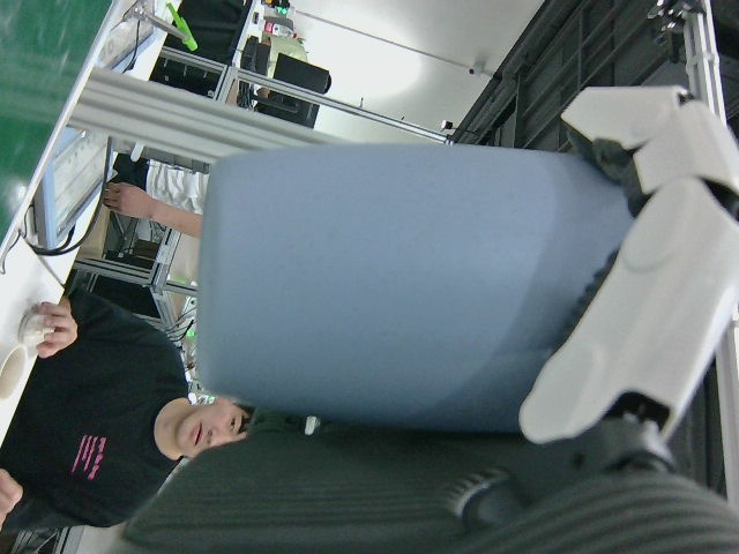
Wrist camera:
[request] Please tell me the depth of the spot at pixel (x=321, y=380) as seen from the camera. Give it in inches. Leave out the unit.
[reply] 4.1
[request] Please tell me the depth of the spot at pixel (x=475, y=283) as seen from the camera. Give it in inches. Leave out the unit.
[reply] 3.8
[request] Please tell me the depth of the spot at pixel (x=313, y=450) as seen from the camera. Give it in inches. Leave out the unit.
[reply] 3.9
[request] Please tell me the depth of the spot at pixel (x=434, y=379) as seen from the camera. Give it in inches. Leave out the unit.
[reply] 4.0
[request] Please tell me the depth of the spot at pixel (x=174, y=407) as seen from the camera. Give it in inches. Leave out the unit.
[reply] 51.6
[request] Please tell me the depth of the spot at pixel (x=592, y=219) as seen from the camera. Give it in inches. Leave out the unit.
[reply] 4.0
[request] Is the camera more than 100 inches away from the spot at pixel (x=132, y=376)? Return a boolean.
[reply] false
